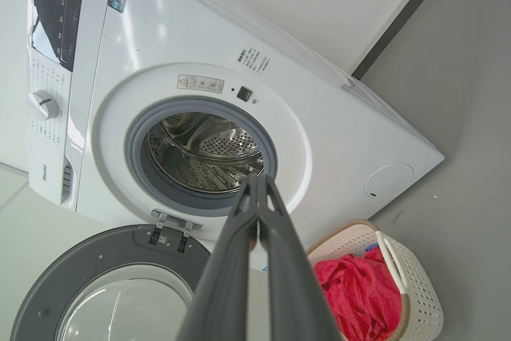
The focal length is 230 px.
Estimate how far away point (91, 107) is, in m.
0.43
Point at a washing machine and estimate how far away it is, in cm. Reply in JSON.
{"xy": [183, 100], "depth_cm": 43.7}
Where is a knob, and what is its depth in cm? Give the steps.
Location: (42, 107)
Endpoints: (38, 90), (48, 119)
Span in pixels = sqrt((48 - 38)^2 + (119 - 90)^2) = 31 px
Physical span: about 5.4 cm
Depth = focal length * physical span / span in pixels = 230 * 5.4 / 31 = 40.1 cm
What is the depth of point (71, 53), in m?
0.38
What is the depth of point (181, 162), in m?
0.86
